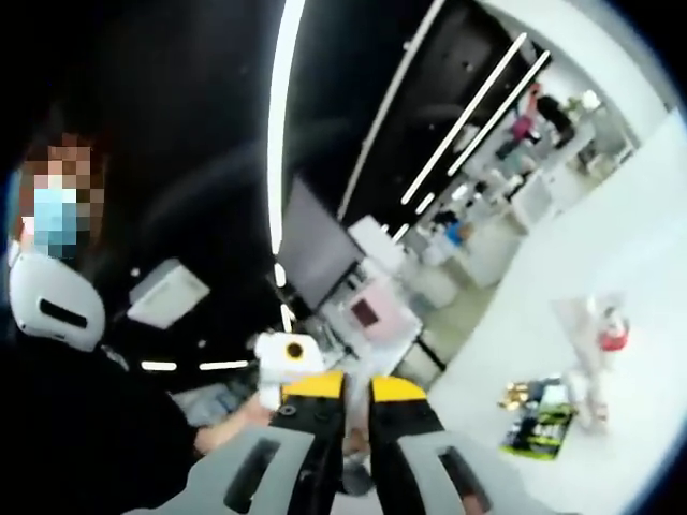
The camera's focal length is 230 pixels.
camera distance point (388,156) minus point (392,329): 9.1 feet.
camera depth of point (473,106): 10.8 feet.
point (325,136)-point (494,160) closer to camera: Point (325,136).
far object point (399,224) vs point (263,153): Point (399,224).
